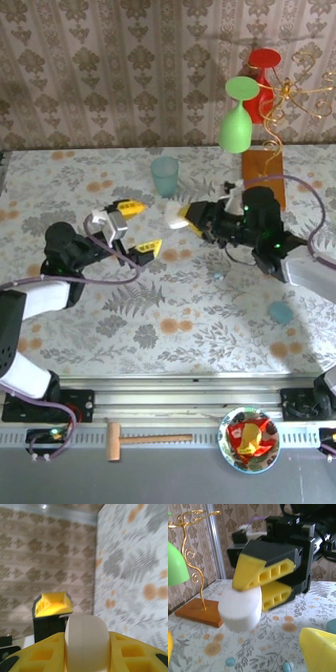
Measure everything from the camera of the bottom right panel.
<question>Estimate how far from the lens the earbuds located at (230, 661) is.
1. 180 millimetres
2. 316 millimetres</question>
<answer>2.</answer>
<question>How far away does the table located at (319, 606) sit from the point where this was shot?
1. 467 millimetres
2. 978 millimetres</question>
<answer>1.</answer>
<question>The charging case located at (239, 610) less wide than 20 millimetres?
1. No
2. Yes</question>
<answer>1.</answer>
